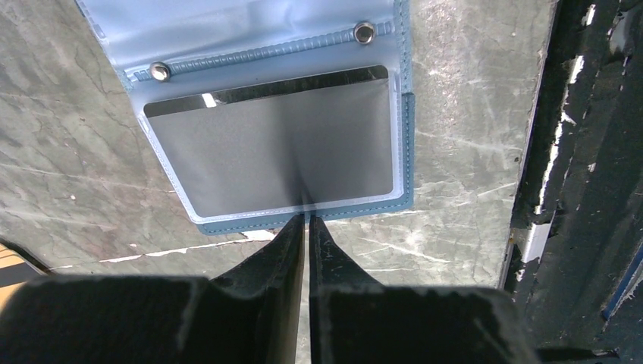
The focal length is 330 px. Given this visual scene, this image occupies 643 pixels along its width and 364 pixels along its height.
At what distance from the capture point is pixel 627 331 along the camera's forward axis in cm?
21.7

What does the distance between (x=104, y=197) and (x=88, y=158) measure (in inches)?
0.83

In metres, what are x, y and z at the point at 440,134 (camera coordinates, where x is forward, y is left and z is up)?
(0.136, -0.050, 0.021)

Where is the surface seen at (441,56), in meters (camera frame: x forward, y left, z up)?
(0.117, -0.044, 0.046)

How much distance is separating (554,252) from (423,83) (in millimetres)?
130

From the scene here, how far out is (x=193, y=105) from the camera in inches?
4.54

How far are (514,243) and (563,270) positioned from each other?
0.042m

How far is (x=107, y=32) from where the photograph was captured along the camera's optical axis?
103 mm

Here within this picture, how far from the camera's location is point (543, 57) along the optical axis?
0.387 ft

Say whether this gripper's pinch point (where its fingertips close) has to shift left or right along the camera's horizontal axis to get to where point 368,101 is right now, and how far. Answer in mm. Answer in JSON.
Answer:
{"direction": "right", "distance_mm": 23}

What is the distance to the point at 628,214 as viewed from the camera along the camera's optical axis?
0.162 metres

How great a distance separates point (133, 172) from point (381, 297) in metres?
0.143

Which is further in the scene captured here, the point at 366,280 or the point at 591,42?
the point at 591,42

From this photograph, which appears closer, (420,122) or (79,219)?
(420,122)

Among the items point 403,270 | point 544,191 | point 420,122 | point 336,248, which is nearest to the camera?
point 336,248

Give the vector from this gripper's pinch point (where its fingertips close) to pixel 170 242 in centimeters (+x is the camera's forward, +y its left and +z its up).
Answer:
(2.0, 7.2, -1.3)

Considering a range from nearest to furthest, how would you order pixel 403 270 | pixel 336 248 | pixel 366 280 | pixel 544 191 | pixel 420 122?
pixel 366 280
pixel 336 248
pixel 420 122
pixel 544 191
pixel 403 270

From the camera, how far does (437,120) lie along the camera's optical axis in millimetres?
132

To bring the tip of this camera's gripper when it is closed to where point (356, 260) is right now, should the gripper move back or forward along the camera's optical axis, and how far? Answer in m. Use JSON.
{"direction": "forward", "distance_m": 0.031}

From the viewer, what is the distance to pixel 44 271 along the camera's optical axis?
181 mm

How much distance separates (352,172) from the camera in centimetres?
13.2

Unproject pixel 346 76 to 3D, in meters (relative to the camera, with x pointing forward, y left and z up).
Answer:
(0.110, -0.009, 0.036)

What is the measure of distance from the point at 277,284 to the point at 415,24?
9.6 cm

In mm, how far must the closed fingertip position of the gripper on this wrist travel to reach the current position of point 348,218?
24

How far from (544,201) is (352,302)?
0.163 meters

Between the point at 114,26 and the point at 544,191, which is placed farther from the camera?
the point at 544,191

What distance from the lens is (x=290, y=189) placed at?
0.450ft
